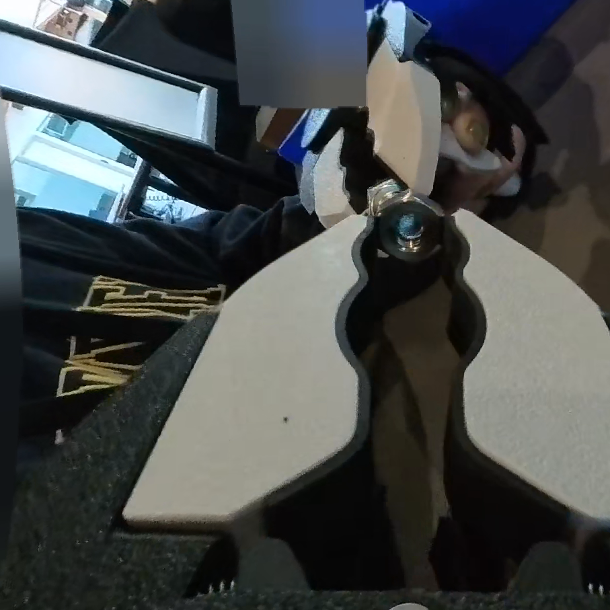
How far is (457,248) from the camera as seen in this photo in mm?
108

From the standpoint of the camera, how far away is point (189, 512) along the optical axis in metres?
0.069

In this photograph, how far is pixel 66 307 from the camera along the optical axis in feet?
1.201

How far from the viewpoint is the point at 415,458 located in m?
0.319

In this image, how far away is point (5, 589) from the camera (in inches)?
2.57

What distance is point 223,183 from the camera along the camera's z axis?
1.112m

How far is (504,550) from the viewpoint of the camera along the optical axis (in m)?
0.071

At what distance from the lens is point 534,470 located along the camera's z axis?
6.4 centimetres

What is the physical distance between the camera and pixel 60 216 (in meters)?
0.442
